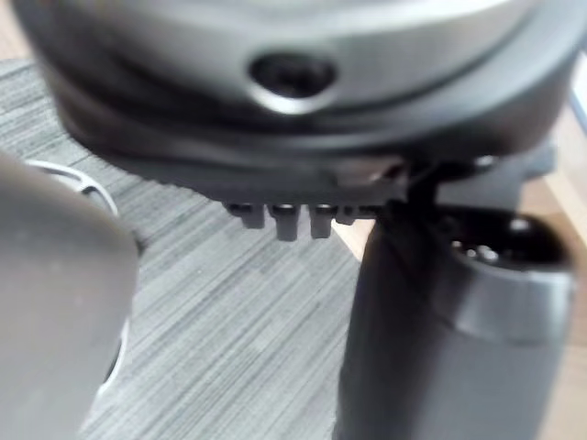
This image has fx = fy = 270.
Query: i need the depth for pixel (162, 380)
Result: approx. 52cm
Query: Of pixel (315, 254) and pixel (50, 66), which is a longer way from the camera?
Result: pixel (315, 254)
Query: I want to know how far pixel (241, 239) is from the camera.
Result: approx. 61cm
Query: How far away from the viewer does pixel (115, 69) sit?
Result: approx. 5cm
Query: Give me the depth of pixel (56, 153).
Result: approx. 49cm
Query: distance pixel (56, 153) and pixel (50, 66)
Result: approx. 61cm
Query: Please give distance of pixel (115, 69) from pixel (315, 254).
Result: approx. 63cm
